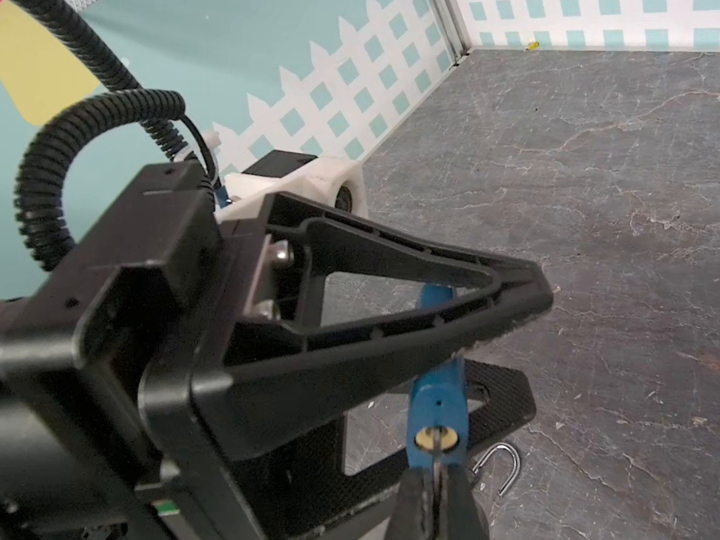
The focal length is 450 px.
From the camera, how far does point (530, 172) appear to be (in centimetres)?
47.7

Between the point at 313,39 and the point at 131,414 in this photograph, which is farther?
the point at 313,39

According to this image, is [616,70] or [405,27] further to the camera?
[405,27]

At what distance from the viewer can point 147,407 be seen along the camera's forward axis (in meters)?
0.086

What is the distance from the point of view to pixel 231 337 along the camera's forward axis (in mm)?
93

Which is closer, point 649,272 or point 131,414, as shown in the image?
point 131,414

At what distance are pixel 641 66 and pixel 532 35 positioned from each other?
0.754 feet

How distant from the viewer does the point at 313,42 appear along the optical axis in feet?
2.217

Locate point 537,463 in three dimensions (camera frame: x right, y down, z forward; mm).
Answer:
(125, 126, 304)

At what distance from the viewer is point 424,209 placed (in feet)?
1.775

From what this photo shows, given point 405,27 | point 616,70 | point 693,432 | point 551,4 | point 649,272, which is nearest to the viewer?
point 693,432

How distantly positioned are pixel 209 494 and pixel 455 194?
1.536 feet

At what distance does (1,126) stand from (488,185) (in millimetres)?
526

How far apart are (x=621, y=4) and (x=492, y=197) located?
311mm

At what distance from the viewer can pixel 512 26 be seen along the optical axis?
68.6 centimetres

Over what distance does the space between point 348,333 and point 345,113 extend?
0.686 metres

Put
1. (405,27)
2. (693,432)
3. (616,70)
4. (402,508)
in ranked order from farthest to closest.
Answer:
(405,27)
(616,70)
(693,432)
(402,508)

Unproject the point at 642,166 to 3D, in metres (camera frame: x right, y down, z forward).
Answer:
(0.277, -0.095, 0.397)

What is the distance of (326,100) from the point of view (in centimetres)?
71.3

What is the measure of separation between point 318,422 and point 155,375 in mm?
31

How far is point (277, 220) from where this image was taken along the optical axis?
0.128m

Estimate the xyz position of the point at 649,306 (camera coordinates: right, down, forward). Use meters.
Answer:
(0.225, 0.027, 0.319)

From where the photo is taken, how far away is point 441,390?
0.340 feet
